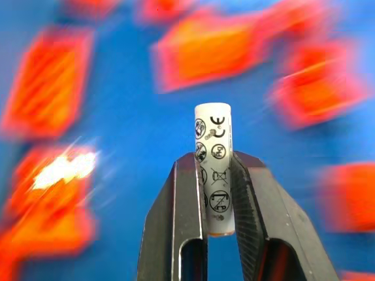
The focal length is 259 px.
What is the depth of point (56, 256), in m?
0.11
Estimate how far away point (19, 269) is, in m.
0.11
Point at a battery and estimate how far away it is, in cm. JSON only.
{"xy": [213, 165], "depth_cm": 9.1}
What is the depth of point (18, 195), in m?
0.12
